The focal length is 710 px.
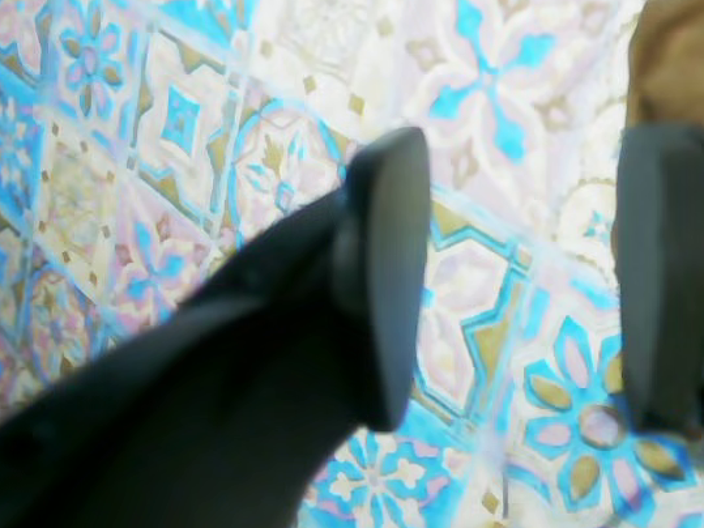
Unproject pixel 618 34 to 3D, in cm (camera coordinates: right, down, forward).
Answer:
(8.5, -7.4, 21.4)

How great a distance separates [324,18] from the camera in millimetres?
313

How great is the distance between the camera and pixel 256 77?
13.80 inches

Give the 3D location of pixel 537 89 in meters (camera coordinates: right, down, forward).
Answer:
(0.064, -0.061, 0.239)

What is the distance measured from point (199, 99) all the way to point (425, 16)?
152mm

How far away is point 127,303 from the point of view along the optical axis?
46.0cm

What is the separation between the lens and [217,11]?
36.5 centimetres

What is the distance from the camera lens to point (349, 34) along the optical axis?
0.995 ft

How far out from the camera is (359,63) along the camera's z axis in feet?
0.982

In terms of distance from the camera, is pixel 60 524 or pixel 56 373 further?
pixel 56 373

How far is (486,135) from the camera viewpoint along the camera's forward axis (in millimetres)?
258

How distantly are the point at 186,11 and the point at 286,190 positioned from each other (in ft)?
0.374

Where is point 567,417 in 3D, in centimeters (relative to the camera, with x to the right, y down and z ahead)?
(7.6, 5.5, 24.7)

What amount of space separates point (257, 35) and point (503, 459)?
0.219 metres

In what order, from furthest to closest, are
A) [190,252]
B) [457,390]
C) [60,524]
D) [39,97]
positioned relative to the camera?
1. [39,97]
2. [190,252]
3. [457,390]
4. [60,524]

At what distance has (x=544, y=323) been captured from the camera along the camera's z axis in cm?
25.0

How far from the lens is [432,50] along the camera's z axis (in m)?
0.271

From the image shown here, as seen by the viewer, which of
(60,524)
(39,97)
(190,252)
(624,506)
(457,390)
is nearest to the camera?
(60,524)

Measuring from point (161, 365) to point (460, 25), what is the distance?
8.59 inches

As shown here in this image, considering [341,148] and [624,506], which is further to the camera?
[341,148]

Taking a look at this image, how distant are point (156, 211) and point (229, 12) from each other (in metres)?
0.121

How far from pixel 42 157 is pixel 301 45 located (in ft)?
0.820

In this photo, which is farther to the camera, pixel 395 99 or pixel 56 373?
pixel 56 373
